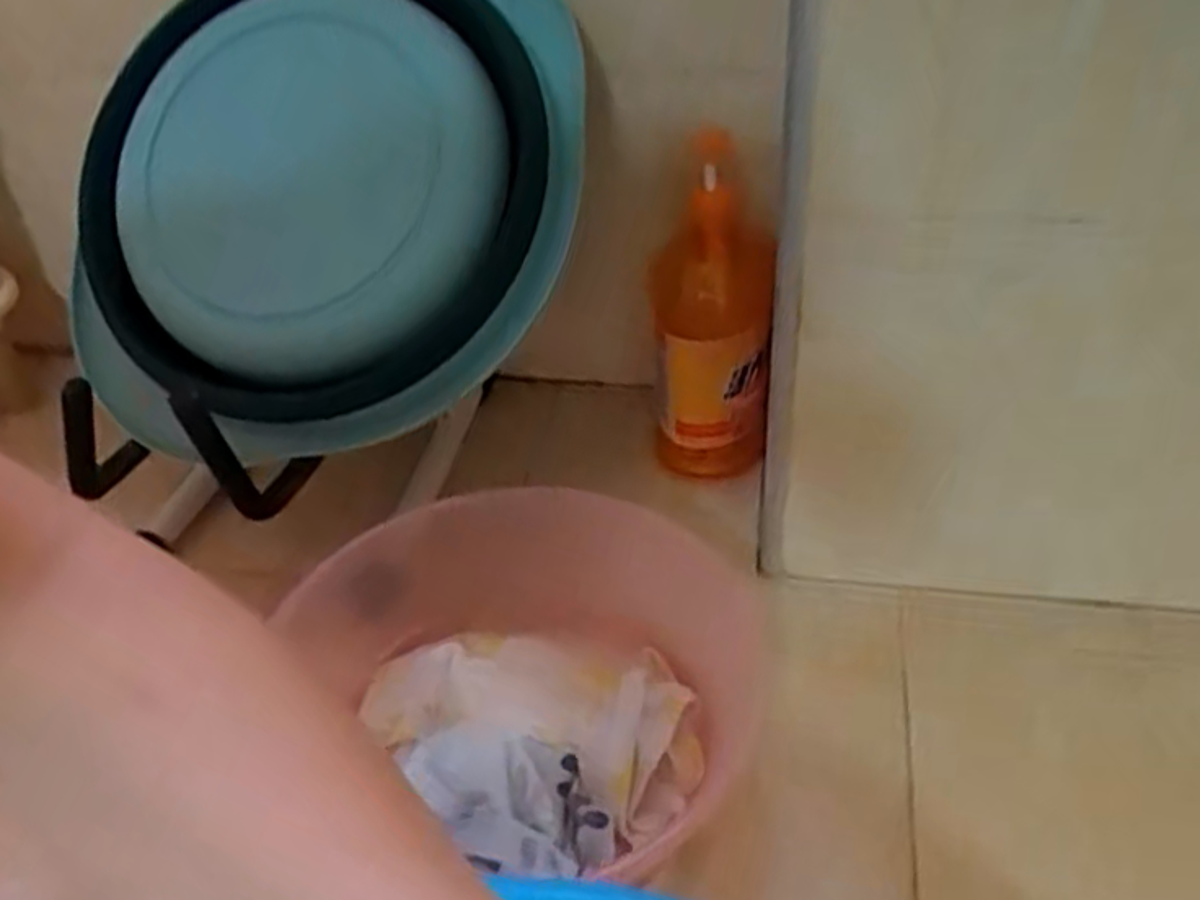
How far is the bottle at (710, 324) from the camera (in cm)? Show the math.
Endpoints: (710, 128), (710, 478)
Actual size ~ 26.9 cm
Size in the image = 478 - 128 = 350 px
Focal length ~ 1010 px
Depth = focal length * actual size / size in the image = 1010 * 26.9 / 350 = 77.6 cm
